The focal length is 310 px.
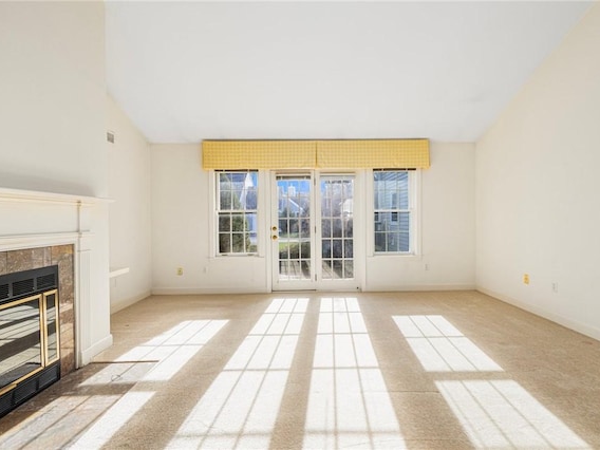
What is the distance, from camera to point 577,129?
9.55 feet

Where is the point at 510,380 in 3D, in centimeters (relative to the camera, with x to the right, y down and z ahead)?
(144, 107, 206)

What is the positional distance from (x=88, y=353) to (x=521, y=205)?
4745mm

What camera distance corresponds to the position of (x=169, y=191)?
191 inches

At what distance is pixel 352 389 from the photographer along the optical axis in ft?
6.62

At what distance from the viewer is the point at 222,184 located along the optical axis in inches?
195

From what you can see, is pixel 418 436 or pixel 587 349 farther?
pixel 587 349

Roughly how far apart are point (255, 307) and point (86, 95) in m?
2.80

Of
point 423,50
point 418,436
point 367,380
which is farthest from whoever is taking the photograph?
point 423,50

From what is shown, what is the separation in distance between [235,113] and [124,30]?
56.9 inches

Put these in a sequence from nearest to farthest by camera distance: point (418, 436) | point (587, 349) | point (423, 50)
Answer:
point (418, 436), point (587, 349), point (423, 50)

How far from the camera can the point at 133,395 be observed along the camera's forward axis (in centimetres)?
205

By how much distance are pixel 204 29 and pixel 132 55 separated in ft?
2.85

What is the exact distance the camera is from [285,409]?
184 centimetres

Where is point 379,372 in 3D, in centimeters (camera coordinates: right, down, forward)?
(59, 107, 224)

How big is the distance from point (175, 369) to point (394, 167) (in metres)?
3.86

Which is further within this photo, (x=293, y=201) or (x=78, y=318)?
(x=293, y=201)

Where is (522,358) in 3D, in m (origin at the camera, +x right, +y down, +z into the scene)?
(1.77, 1.06, 2.39)

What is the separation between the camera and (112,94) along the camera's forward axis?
387 centimetres

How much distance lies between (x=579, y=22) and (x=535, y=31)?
37 cm

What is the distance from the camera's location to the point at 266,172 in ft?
15.9

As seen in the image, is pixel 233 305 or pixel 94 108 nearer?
pixel 94 108

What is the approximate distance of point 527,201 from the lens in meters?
3.61
